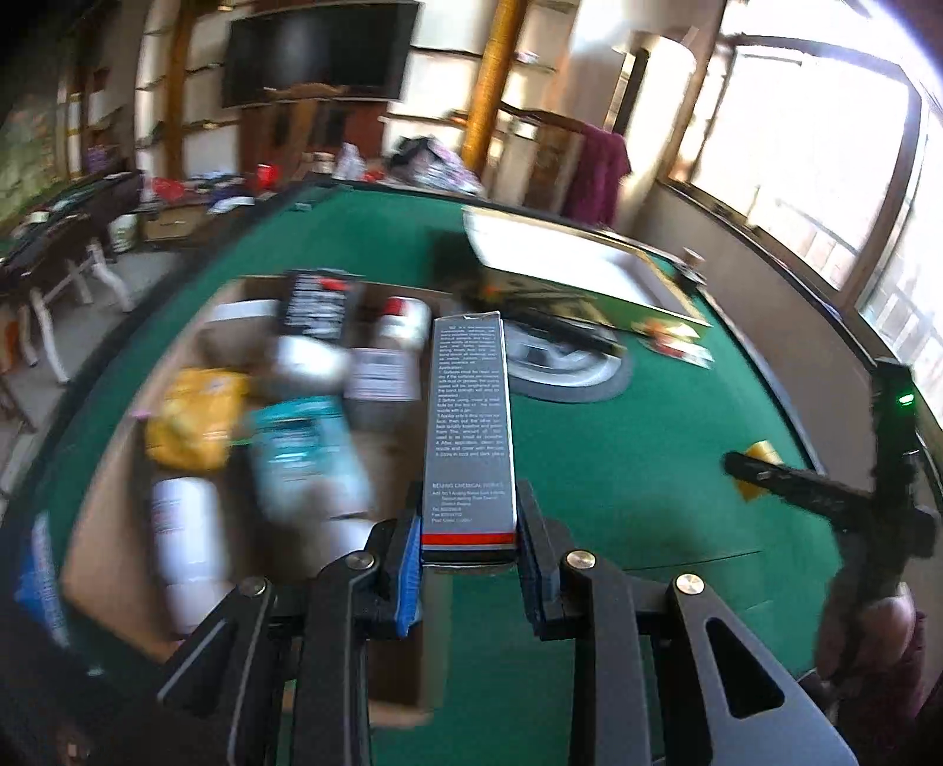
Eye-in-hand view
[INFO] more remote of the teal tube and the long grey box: The teal tube.
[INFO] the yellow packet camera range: 183 millimeters.
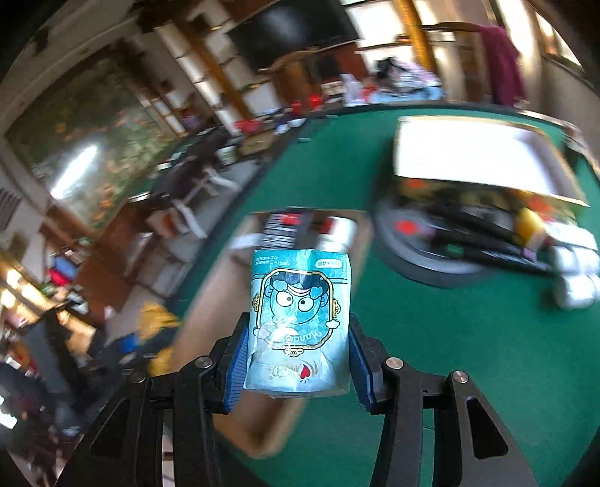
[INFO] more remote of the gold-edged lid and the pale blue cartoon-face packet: The gold-edged lid.
